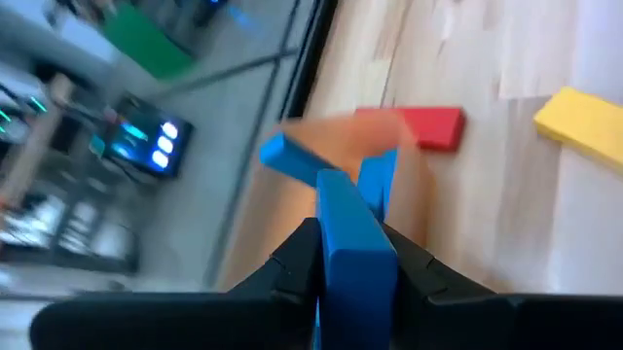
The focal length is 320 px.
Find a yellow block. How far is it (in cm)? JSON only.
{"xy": [578, 120], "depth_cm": 16.5}
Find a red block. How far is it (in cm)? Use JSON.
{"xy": [435, 122], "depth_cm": 22.2}
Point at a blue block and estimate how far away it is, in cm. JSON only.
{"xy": [357, 249], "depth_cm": 6.6}
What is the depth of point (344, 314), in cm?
6.8
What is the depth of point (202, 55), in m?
2.745
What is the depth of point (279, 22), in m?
2.067
